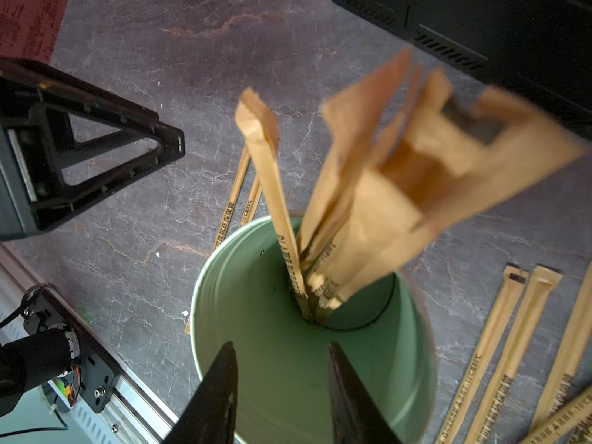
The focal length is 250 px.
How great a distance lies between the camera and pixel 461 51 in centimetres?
20.6

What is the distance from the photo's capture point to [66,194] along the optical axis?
111 mm

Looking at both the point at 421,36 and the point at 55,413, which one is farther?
the point at 55,413

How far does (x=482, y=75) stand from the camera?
21.3 cm

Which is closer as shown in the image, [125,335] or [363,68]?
[363,68]

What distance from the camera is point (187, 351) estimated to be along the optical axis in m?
0.307

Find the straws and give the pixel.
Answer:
(355, 215)

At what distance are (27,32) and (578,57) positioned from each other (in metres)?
0.686

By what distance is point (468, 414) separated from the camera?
0.223 metres

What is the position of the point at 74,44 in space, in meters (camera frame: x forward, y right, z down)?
(0.365, -0.345, -0.257)

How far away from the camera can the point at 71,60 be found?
36.6 centimetres

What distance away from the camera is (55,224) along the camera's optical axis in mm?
110

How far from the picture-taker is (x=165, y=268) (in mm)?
316

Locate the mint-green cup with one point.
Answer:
(225,292)

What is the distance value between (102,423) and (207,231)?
30.9cm

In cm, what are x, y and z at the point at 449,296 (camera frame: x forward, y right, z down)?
(22.9, 13.5, 6.1)

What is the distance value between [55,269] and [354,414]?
0.506 m

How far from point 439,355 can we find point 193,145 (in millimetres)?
333

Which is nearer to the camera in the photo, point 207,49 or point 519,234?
point 519,234
